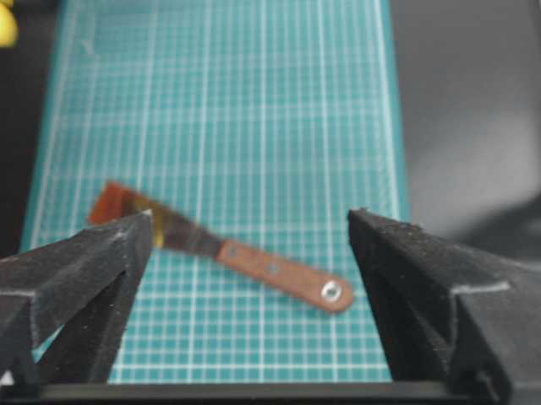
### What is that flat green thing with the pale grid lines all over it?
It looks like a cutting mat.

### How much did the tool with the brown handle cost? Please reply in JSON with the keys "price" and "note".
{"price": null, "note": "The price can't be told from the photo."}

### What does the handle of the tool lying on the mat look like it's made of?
Probably wood

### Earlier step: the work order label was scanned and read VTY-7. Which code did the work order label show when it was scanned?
The work order label read VTY-7.

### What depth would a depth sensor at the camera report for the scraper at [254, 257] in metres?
Around 0.396 m

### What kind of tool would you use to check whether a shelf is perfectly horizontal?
A spirit level

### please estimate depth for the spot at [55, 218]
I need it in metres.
Around 0.436 m

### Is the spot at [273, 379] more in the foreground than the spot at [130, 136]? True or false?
True

